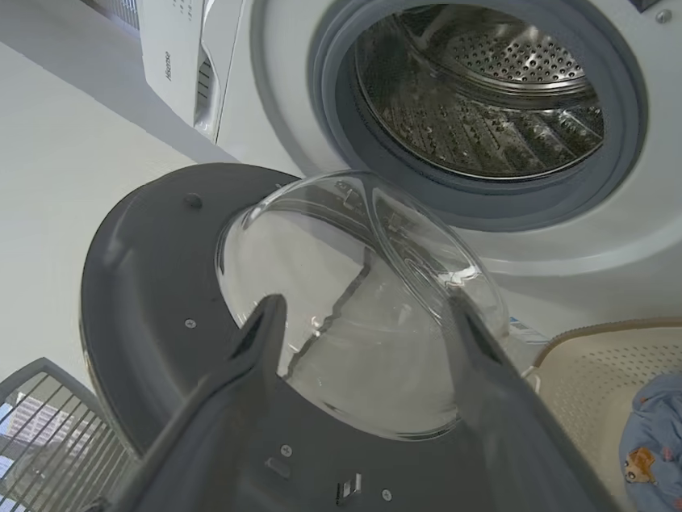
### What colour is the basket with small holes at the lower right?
Beige

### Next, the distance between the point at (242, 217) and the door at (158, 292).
approximately 97 mm

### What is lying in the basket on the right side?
A blue cloth with a printed pattern

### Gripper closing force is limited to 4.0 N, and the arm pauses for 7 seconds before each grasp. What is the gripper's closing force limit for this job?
4.0 N

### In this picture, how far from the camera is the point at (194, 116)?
approximately 561 mm

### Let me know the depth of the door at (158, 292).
approximately 258 mm

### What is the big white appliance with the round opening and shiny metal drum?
A washing machine

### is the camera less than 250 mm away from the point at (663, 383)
no

